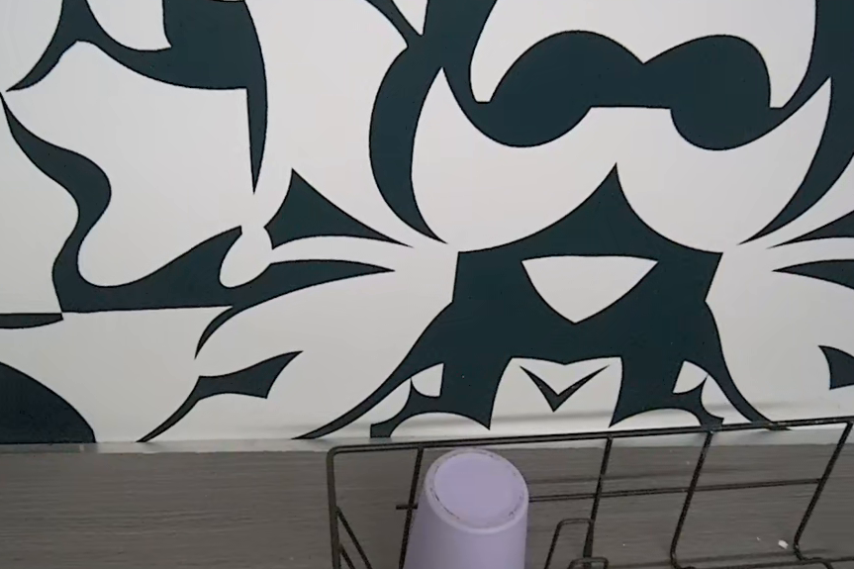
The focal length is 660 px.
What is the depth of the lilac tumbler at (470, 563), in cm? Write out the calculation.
True size ≈ 6.9 cm
Opposite edges: (405, 560), (523, 567)
Size in pixels = √((523 - 405)² + (567 - 560)²) = 118 px
Depth = focal length × true size / size in pixels = 660 × 6.9 / 118 = 38.6 cm
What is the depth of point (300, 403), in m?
0.621
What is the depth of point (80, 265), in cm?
52.4
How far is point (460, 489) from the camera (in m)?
0.379
